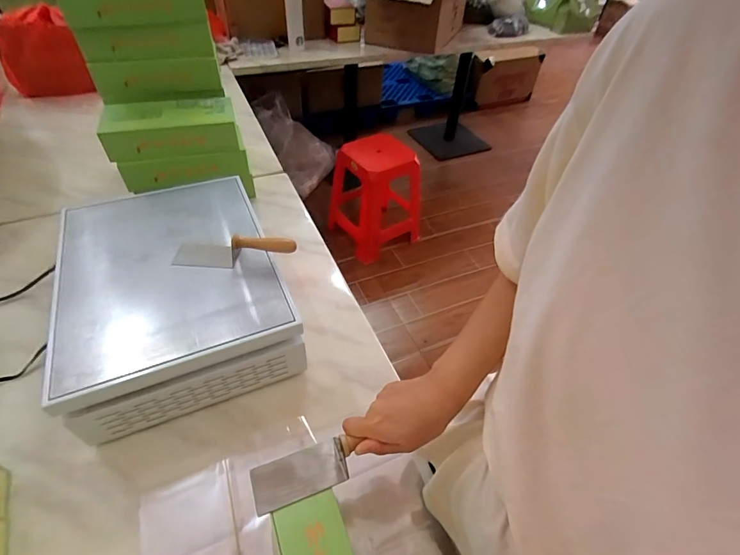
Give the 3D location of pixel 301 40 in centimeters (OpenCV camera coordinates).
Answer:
(-28.2, -98.2, 163.1)

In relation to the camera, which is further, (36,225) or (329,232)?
(329,232)

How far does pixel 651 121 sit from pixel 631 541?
0.239m

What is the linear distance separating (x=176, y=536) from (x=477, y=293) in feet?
4.846

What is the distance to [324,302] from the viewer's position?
0.765 m

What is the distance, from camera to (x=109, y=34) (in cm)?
78.5

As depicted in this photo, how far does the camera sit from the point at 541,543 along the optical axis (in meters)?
0.294

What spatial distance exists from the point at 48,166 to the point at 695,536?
1.333 metres

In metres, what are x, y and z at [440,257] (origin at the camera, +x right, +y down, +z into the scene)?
(0.333, -0.096, 1.875)

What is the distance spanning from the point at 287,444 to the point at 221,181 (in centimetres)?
51.4

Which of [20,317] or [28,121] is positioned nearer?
[20,317]

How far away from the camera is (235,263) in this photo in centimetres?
61.6

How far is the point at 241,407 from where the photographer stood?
610 millimetres

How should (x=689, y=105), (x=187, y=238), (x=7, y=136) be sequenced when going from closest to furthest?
(x=689, y=105), (x=187, y=238), (x=7, y=136)

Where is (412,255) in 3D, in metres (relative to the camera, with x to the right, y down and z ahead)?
(0.208, -0.108, 1.922)

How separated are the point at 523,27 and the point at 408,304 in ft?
5.573

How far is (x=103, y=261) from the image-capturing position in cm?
60.9

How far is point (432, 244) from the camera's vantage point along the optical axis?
1984 mm

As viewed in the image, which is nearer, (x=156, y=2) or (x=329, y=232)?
(x=156, y=2)

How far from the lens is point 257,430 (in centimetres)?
58.8

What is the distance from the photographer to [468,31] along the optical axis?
204.8 cm

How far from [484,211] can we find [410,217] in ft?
1.779

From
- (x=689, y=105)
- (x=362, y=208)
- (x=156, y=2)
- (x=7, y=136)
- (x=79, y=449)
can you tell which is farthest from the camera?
(x=362, y=208)
